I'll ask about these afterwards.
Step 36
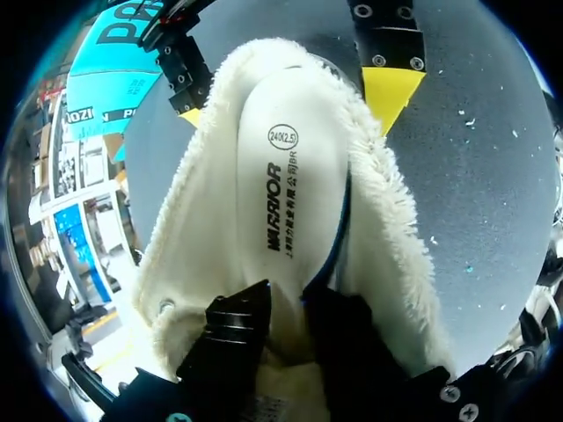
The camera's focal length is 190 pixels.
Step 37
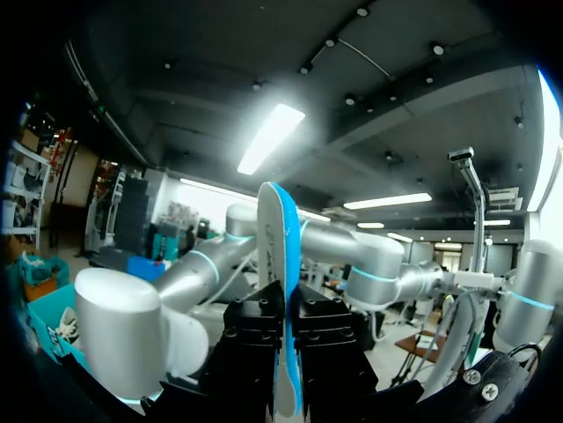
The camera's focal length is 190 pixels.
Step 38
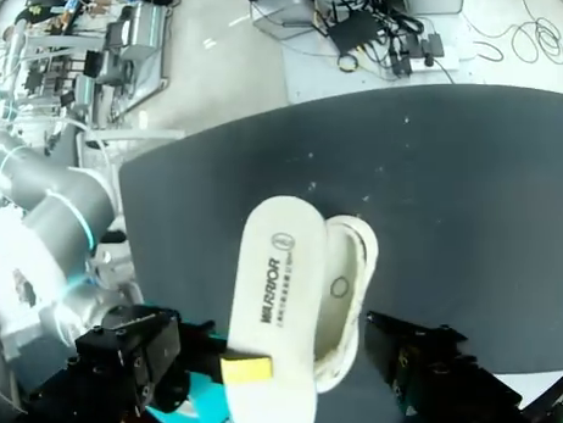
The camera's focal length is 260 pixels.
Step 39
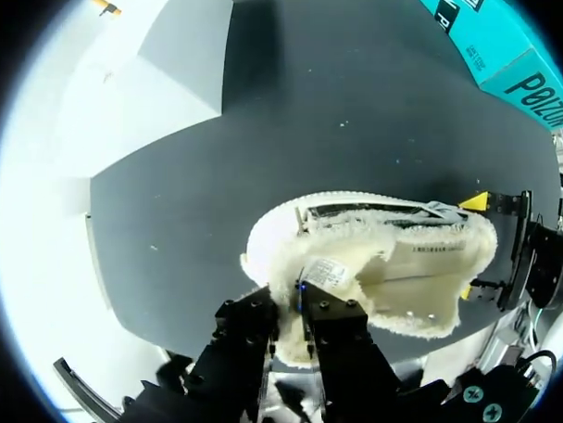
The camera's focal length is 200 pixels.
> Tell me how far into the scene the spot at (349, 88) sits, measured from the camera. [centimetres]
18.0 cm
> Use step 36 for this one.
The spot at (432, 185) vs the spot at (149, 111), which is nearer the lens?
the spot at (432, 185)
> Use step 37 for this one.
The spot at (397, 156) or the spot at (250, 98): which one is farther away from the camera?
the spot at (397, 156)
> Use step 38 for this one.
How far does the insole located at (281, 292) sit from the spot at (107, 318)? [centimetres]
18.8 cm
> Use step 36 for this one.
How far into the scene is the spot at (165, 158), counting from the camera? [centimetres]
19.1 cm
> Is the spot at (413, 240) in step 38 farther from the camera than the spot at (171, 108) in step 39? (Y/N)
Y
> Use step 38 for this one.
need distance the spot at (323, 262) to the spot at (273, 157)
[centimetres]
20.5 cm
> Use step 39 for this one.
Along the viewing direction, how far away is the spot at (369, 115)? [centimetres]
17.8 cm
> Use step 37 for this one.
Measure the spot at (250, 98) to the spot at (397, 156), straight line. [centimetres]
245.7 cm
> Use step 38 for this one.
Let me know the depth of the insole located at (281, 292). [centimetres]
17.8 cm
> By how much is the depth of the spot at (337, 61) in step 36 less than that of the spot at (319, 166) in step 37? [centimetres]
350.3 cm
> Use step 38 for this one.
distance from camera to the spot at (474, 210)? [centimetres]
22.0 cm
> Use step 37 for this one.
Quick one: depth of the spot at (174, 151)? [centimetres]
402.9 cm
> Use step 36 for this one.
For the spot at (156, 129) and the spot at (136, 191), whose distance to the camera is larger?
the spot at (136, 191)
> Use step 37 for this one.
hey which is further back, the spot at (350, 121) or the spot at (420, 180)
the spot at (420, 180)
